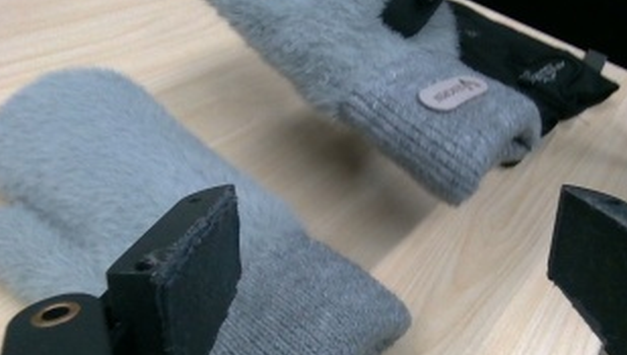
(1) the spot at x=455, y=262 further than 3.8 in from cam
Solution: yes
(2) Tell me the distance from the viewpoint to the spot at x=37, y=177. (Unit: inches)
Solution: 8 in
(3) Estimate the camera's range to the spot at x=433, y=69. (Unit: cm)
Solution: 19 cm
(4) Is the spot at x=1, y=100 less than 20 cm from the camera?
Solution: no
